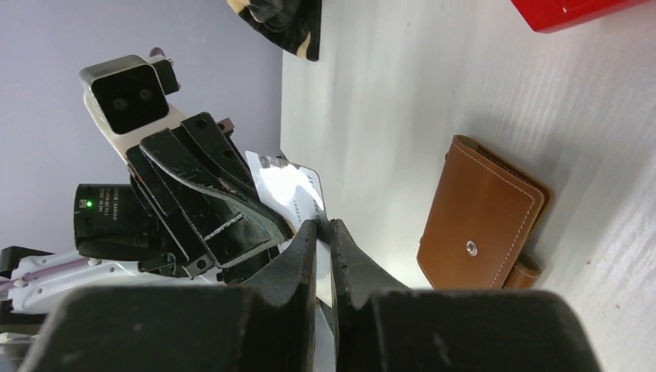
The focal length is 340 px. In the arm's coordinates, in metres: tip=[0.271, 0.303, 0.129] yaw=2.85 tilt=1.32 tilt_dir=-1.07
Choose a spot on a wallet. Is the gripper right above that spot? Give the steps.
Wallet: at (490, 201)
Going straight down, the gripper lands at: (494, 209)
Error right in the picture ≈ -0.003 m
Error up in the picture ≈ 0.003 m
Picture right, in the arm's axes = (cos(yaw), sin(yaw)) = (cos(2.85), sin(2.85)) = (-0.958, 0.287)
Picture up, in the arm's axes = (-sin(yaw), cos(yaw)) = (-0.287, -0.958)
Move = error right · picture right + error up · picture up = -0.003 · (-0.958, 0.287) + 0.003 · (-0.287, -0.958) = (0.002, -0.004) m
New position = tip + move = (0.271, 0.303) + (0.002, -0.004) = (0.273, 0.299) m
Length of the move = √(0.002² + (-0.004)²) = 0.004 m
Lined up (within 0.02 m)? 0.004 < 0.02, so yes
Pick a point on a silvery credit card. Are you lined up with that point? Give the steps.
Silvery credit card: at (288, 184)
Going straight down, the gripper lands at: (494, 209)
Error right in the picture ≈ -0.010 m
Error up in the picture ≈ 0.018 m
Picture right, in the arm's axes = (cos(yaw), sin(yaw)) = (cos(2.85), sin(2.85)) = (-0.958, 0.287)
Picture up, in the arm's axes = (-sin(yaw), cos(yaw)) = (-0.287, -0.958)
Move = error right · picture right + error up · picture up = -0.010 · (-0.958, 0.287) + 0.018 · (-0.287, -0.958) = (0.004, -0.020) m
New position = tip + move = (0.271, 0.303) + (0.004, -0.020) = (0.275, 0.283) m
Length of the move = √(0.004² + (-0.020)²) = 0.02040 m
Lined up (within 0.02 m)? 0.02040 ≥ 0.02, so no
